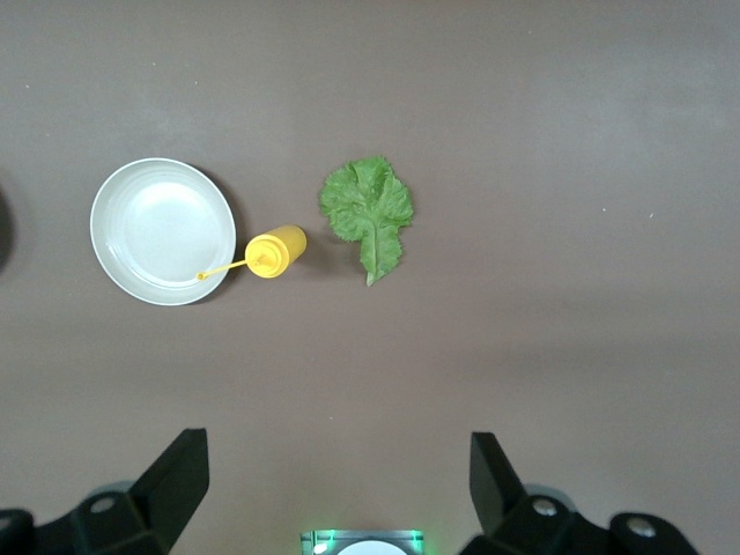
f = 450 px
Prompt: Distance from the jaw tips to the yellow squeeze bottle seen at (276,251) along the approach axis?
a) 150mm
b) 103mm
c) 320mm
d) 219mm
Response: c

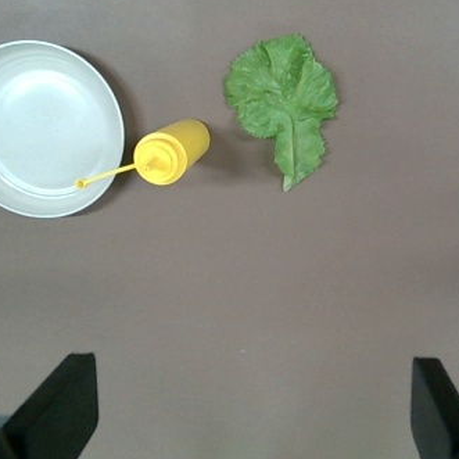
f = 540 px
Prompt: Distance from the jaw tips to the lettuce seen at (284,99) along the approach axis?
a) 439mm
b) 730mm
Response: a

